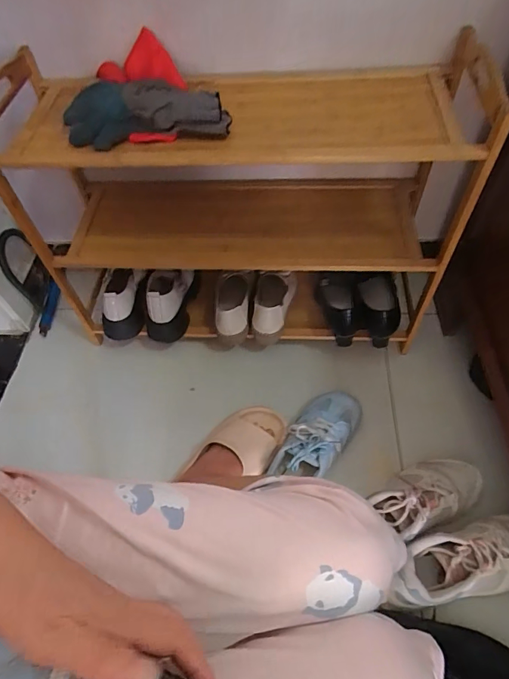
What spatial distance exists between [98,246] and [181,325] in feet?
0.708

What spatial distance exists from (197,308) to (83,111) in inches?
15.94

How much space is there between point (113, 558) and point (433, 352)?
2.430 feet

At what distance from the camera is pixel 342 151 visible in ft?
1.700

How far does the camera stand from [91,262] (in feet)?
2.365

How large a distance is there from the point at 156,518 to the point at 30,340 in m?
0.770

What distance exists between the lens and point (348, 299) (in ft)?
2.790

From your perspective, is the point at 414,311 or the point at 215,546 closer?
the point at 215,546

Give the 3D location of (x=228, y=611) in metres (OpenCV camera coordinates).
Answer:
(-0.018, 0.196, 0.286)

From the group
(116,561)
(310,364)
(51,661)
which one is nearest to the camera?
(51,661)

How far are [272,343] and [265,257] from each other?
21.1 cm

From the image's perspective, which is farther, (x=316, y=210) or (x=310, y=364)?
(x=310, y=364)

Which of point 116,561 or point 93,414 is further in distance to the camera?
point 93,414

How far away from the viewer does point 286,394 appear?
89.1 cm

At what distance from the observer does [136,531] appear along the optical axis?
0.958 ft

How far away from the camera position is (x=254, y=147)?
55.1cm

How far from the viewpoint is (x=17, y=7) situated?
69.9 centimetres

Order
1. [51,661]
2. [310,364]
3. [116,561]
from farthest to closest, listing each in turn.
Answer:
1. [310,364]
2. [116,561]
3. [51,661]

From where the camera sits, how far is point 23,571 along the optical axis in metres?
0.208

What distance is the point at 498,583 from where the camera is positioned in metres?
0.573

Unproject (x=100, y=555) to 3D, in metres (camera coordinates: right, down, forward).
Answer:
(-0.111, 0.156, 0.286)

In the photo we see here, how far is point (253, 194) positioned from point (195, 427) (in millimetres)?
496

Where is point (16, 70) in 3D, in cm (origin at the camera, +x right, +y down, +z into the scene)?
(-37.3, -41.9, 66.4)
